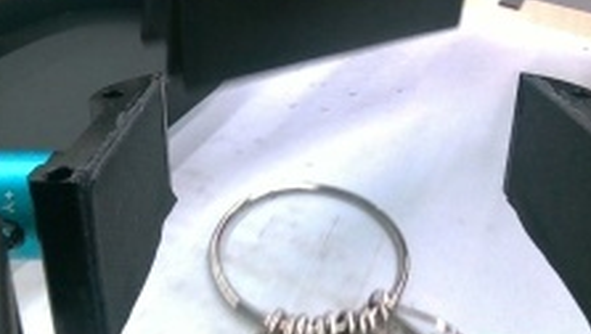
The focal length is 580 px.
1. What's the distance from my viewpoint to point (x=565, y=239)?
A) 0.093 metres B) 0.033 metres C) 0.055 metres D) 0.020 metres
A
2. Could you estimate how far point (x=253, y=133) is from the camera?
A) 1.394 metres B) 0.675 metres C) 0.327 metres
C
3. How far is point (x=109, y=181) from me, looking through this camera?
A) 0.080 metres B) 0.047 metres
A
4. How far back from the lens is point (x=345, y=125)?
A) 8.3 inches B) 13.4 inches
B
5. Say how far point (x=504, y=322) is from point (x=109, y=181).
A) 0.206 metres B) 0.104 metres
A
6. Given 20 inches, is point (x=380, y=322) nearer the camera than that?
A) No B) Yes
B
